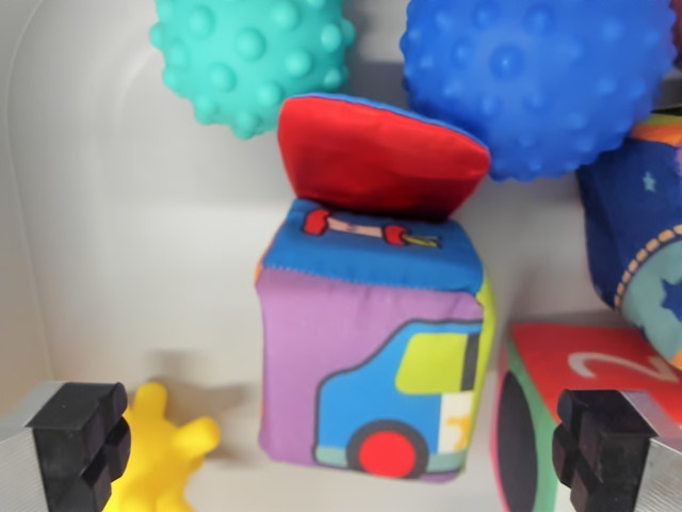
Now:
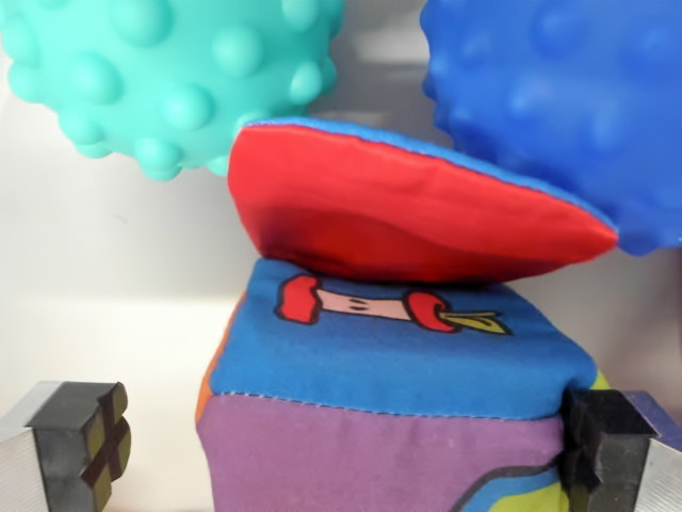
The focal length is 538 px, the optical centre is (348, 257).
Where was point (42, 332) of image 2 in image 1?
[143, 252]
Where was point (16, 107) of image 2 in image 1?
[135, 95]
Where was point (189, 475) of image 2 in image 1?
[241, 357]
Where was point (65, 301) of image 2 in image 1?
[160, 229]
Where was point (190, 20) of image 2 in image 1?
[274, 47]
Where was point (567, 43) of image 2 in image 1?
[469, 61]
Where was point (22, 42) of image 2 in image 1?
[180, 57]
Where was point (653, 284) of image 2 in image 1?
[561, 217]
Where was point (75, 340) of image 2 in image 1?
[166, 258]
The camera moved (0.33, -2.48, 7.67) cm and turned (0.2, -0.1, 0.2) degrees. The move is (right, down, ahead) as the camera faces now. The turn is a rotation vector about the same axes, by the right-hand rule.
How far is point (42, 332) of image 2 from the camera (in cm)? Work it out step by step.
In image 1: (143, 252)
Lens distortion: small
Corrected for the turn = (143, 252) rotated by (-0.2, 0.1, -0.2) degrees = (144, 255)
Parallax in x = 144 - 42 = 102 px
Pixels from centre = 144 - 348 = -204 px
Depth = (focal length * move right - pixels from centre * move ahead) / parallax = (538 * 0.33 - (-204) * 7.67) / 102 = (177.54 - (-1564.68)) / 102 = 1742.22 / 102 = 17.1 cm
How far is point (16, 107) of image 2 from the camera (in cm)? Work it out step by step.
In image 1: (135, 95)
Lens distortion: small
Corrected for the turn = (135, 95) rotated by (-0.2, 0.1, -0.2) degrees = (136, 98)
Parallax in x = 136 - 16 = 120 px
Pixels from centre = 136 - 348 = -212 px
Depth = (focal length * move right - pixels from centre * move ahead) / parallax = (538 * 0.33 - (-212) * 7.67) / 120 = (177.54 - (-1626.04)) / 120 = 1803.58 / 120 = 15.0 cm
